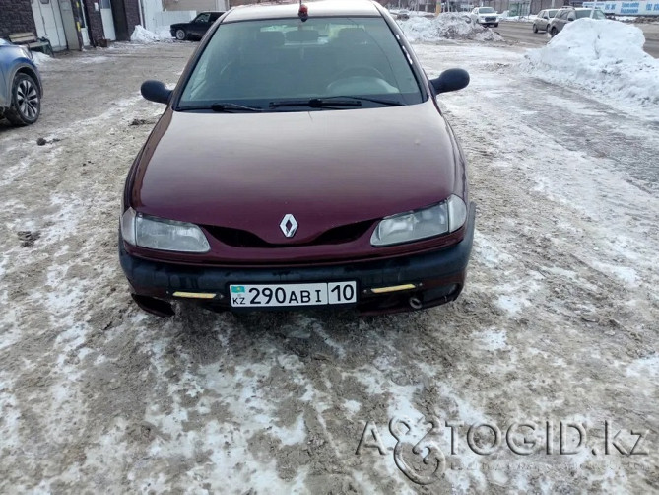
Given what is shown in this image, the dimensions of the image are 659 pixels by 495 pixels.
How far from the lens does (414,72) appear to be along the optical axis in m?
3.25

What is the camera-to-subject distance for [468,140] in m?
5.92

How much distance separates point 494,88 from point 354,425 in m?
8.58

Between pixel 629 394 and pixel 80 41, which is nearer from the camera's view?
pixel 629 394

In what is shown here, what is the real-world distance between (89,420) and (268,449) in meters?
0.79

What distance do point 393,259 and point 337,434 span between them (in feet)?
2.49

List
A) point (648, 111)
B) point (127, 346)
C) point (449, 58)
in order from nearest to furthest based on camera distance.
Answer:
point (127, 346)
point (648, 111)
point (449, 58)

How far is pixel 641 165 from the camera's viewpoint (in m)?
4.90

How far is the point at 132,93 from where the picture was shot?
933 cm

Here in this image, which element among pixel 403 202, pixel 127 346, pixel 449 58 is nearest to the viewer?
pixel 403 202

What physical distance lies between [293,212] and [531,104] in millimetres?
6885

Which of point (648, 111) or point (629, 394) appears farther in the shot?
point (648, 111)

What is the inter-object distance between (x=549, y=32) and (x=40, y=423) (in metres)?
31.2

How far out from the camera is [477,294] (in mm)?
2944

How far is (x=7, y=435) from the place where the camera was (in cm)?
207

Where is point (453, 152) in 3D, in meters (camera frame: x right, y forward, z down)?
(0.62, 2.55, -0.48)

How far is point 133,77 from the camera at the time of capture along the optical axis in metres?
11.4

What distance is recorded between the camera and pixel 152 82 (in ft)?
11.4

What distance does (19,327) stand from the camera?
2738 millimetres

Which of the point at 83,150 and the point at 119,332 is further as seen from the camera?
the point at 83,150

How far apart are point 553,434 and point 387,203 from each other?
1138 mm

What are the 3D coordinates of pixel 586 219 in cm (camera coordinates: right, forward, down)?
(192, 379, -21)

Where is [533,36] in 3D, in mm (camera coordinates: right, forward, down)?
(11175, 27833, -11526)
